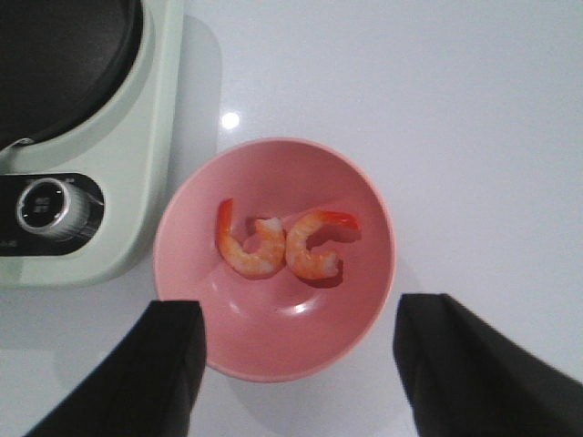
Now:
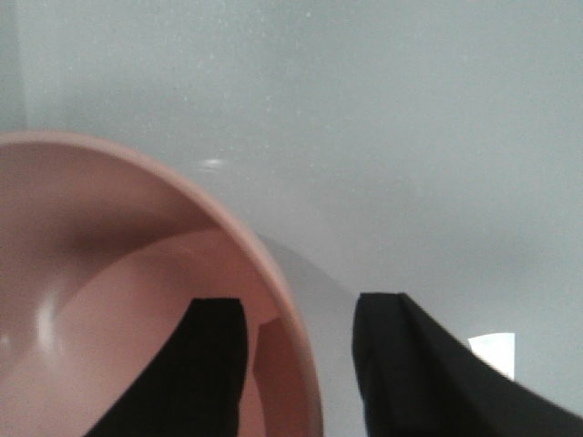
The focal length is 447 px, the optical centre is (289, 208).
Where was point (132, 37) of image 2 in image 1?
[282, 90]
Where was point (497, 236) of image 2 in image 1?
[455, 183]
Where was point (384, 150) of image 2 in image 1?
[402, 144]
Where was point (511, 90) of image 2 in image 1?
[459, 121]
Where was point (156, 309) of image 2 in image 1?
[283, 210]
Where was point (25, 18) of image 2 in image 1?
[228, 79]
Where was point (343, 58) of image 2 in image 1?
[383, 104]
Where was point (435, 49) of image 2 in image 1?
[425, 103]
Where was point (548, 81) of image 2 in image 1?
[475, 118]
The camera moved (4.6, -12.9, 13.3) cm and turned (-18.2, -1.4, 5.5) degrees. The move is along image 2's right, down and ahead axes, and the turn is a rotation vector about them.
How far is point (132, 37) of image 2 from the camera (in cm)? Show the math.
Same point in image 1: (282, 90)
Lens distortion: small
Corrected for the turn = (282, 90) rotated by (18.2, 1.4, -5.5) degrees = (272, -81)
Disparity in x = 272 − 132 = 140 px
Pixels from centre = 272 − 289 = -17 px
Depth = (focal length × move right − pixels from centre × move ahead) / disparity = (447 × 4.6 − (-17) × 13.3) / 140 = (2056.2 − (-226.1)) / 140 = 2282.3 / 140 = 16.3 cm
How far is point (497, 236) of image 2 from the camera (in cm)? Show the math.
Same point in image 1: (455, 183)
Lens distortion: small
Corrected for the turn = (455, 183) rotated by (18.2, 1.4, -5.5) degrees = (471, 13)
Disparity in y = 13 − 236 = -223 px
Pixels from centre = 13 − 208 = -195 px
Depth = (focal length × move down − pixels from centre × move ahead) / disparity = (447 × (-12.9) − (-195) × 13.3) / (-223) = (-5766.3 − (-2593.5)) / (-223) = -3172.8 / (-223) = 14.2 cm
